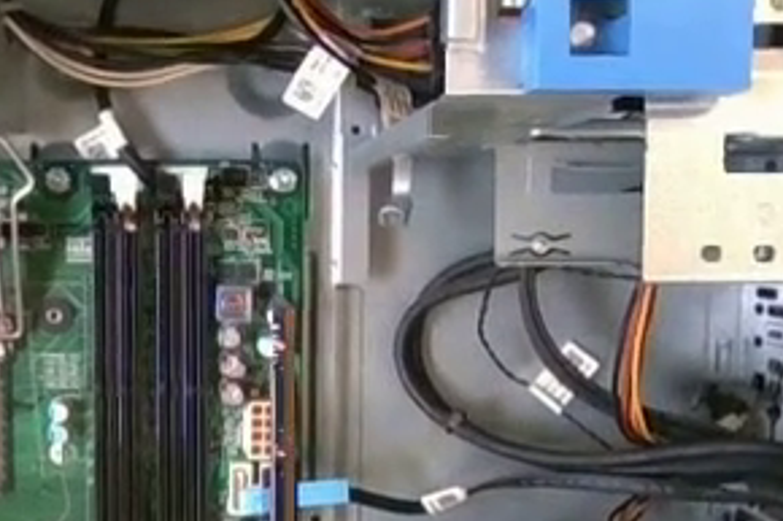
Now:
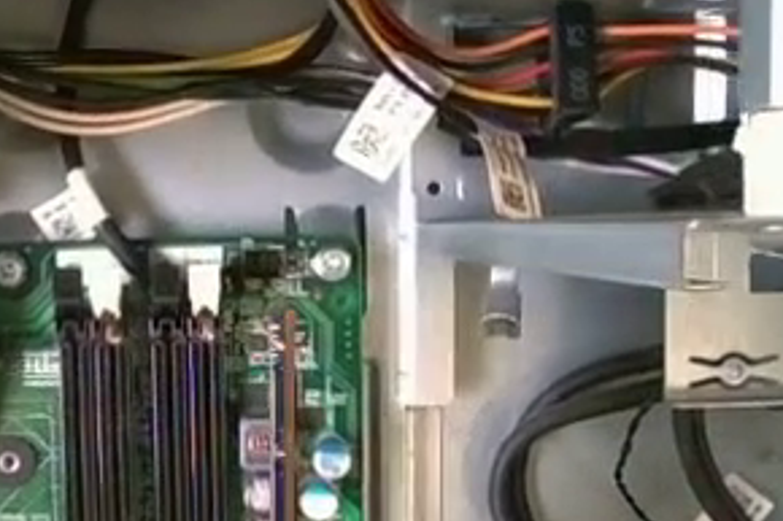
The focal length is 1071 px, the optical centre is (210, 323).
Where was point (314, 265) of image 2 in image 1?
[271, 181]
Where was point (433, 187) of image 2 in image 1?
[355, 129]
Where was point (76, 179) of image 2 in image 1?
[106, 117]
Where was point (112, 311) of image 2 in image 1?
[130, 206]
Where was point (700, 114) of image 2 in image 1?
hidden
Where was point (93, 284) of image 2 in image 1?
[117, 190]
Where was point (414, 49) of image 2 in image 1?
[336, 30]
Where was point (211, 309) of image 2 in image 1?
[198, 205]
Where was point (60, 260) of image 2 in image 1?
[95, 172]
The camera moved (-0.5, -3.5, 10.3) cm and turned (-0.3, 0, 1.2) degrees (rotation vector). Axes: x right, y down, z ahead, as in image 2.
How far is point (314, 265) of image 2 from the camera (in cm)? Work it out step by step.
Match in image 1: (271, 181)
Lens distortion: small
Without the rotation = (271, 181) rotated by (0.3, 0, -1.2) degrees = (268, 174)
Disparity in y = 174 - 265 = -91 px
Pixels from centre = 174 - 323 = -149 px
Depth = (focal length * move down - pixels from centre * move ahead) / disparity = (1071 * (-3.5) - (-149) * 10.3) / (-91) = (-3748.5 - (-1534.7)) / (-91) = -2213.8 / (-91) = 24.3 cm
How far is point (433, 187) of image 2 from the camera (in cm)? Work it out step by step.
Match in image 1: (355, 129)
Lens distortion: small
Without the rotation = (355, 129) rotated by (0.3, 0, -1.2) degrees = (351, 120)
Disparity in x = 351 - 433 = -82 px
Pixels from centre = 351 - 210 = 141 px
Depth = (focal length * move right - pixels from centre * move ahead) / disparity = (1071 * (-0.5) - 141 * 10.3) / (-82) = (-535.5 - 1452.3) / (-82) = -1987.8 / (-82) = 24.2 cm
